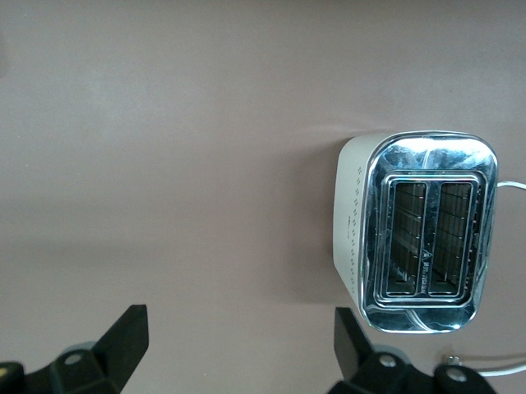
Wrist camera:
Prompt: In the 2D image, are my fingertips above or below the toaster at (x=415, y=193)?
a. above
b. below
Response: b

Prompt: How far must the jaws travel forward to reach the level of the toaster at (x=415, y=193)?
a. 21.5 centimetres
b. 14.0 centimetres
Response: a

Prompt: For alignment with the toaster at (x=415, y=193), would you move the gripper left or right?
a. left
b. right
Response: b

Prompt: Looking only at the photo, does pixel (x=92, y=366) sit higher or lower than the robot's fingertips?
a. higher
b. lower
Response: b

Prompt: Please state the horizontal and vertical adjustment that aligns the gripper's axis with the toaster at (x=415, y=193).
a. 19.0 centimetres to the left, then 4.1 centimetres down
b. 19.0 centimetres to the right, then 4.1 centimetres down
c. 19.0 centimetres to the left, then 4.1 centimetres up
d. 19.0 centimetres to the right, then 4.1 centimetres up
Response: d

